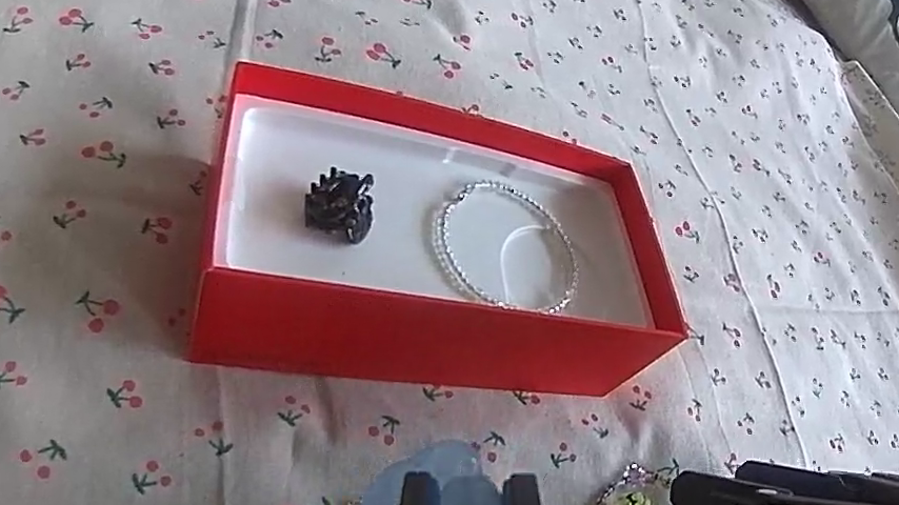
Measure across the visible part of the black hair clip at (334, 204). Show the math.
Physical size ≈ 2.3 cm
Edges: (304, 199), (371, 211)
Size in pixels = √((371 - 304)² + (211 - 199)²) = 68 px
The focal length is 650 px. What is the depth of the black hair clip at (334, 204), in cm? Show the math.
Depth = focal length · physical size / size in pixels = 650 · 2.3 / 68 = 22.0 cm
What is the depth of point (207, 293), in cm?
17.5
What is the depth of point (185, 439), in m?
0.192
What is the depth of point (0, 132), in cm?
20.1
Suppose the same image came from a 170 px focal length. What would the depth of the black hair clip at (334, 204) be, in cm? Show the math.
Depth = focal length · physical size / size in pixels = 170 · 2.3 / 68 = 5.7 cm
